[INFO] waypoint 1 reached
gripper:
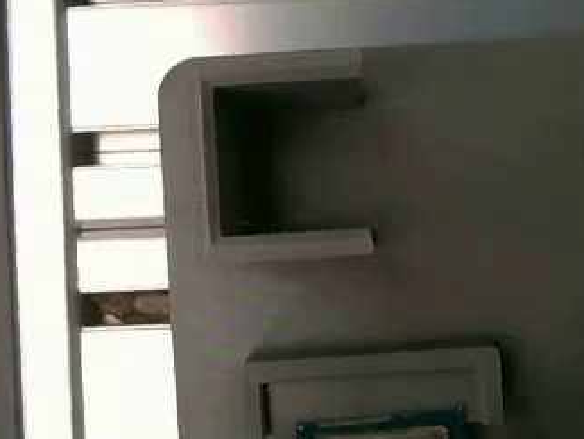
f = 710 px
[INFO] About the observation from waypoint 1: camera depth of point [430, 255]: 167 millimeters
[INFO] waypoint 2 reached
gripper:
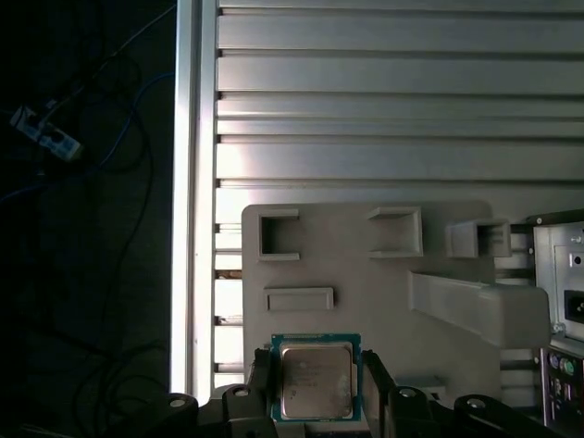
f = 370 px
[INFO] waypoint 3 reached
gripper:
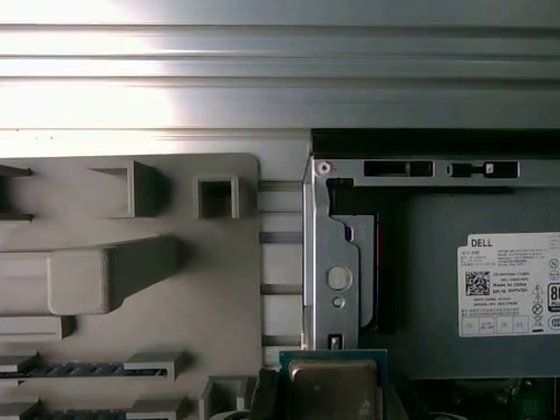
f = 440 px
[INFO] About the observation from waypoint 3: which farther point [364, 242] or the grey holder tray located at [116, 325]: The grey holder tray located at [116, 325]
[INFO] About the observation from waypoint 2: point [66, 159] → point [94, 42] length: 401 millimeters
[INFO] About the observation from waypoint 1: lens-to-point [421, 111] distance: 167 millimeters
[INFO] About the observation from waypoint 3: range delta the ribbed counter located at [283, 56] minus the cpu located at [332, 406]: 193 millimeters
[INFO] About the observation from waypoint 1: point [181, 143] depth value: 172 millimeters
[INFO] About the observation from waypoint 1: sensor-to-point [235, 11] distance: 177 millimeters
